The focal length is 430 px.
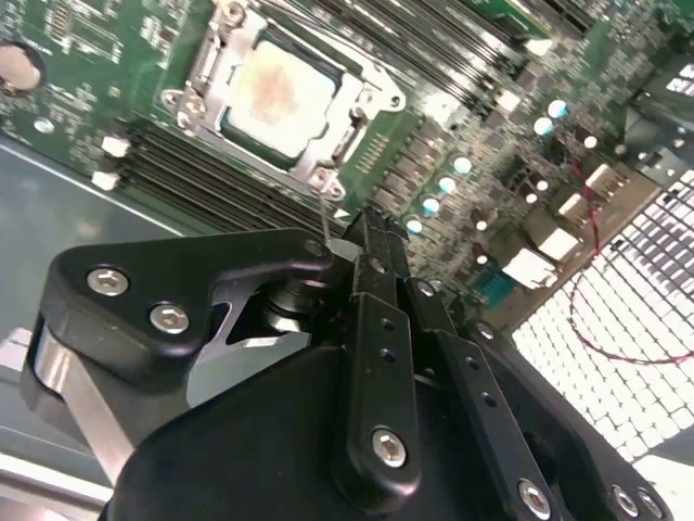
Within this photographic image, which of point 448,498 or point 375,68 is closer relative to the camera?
point 448,498

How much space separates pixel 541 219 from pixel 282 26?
0.516 feet

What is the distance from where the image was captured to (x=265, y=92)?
19.8 centimetres

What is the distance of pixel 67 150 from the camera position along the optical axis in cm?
22.4

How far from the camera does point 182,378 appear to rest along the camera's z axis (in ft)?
0.230

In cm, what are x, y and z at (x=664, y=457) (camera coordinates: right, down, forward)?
(10.5, 6.5, 14.0)

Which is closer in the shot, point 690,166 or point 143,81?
point 690,166

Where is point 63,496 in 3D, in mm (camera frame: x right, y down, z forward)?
(-82, 70, 125)

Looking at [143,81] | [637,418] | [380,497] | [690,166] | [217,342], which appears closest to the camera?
[380,497]

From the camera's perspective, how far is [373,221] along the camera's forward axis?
5.96 inches

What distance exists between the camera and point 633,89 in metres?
0.200

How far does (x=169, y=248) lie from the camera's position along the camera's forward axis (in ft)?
0.275

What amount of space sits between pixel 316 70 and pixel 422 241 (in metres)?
0.108

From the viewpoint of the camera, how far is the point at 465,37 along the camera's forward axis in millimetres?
189

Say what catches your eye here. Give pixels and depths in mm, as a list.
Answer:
- silvery cover (374,79): 200 mm

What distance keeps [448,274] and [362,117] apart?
106mm

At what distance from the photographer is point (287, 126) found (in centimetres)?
20.7

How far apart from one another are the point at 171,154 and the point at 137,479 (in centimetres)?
20.0
